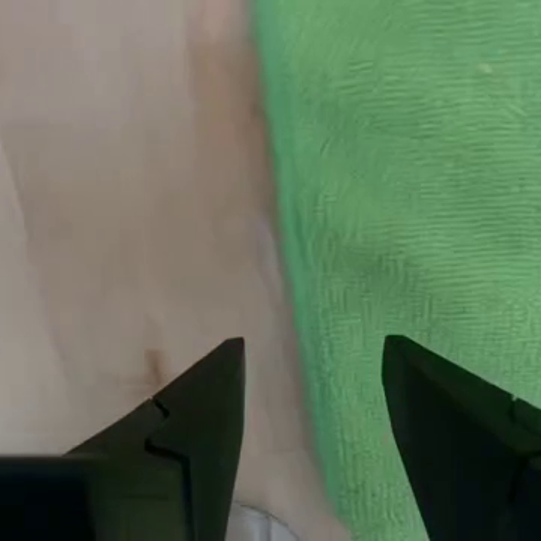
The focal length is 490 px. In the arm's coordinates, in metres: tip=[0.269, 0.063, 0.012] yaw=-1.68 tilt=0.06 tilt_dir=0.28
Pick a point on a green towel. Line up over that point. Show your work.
Green towel: pixel (510, 132)
Going straight down, the gripper lands at: (307, 316)
Offset right in the image ≈ 0.047 m
Offset up in the image ≈ 0.047 m
Image right, in the arm's axes = (cos(yaw), sin(yaw)) = (cos(-1.68), sin(-1.68)) = (-0.109, -0.994)
Image up, in the arm's axes = (-sin(yaw), cos(yaw)) = (0.994, -0.109)
Move = offset right * image right + offset up * image up = 0.047 * (-0.109, -0.994) + 0.047 * (0.994, -0.109) = (0.042, -0.052) m
Target = tip + move = (0.269, 0.063) + (0.042, -0.052) = (0.311, 0.011) m
Length of the move = sqrt(0.042^2 + (-0.052)^2) = 0.067 m
Lined up before moving (within 0.02 m)? 0.067 >= 0.02, so no
